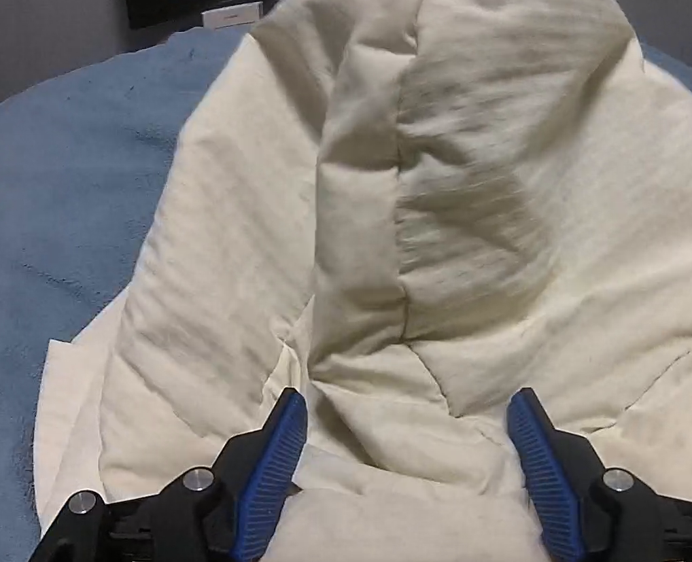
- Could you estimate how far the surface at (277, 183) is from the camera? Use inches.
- That's 5.4 inches.
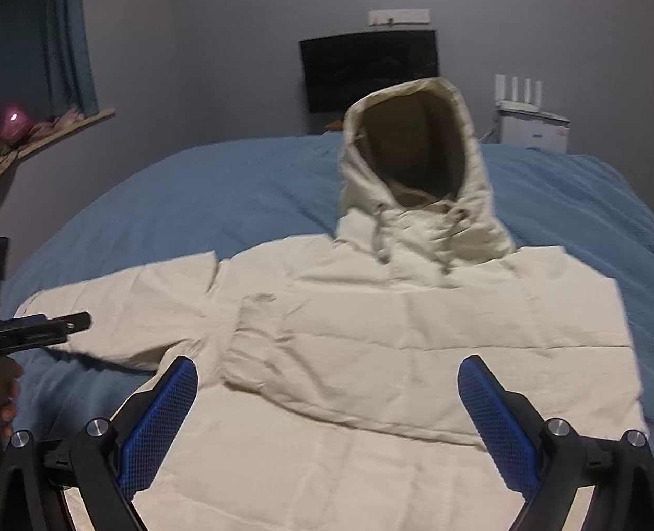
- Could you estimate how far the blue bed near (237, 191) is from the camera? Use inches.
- That's 27.7 inches.
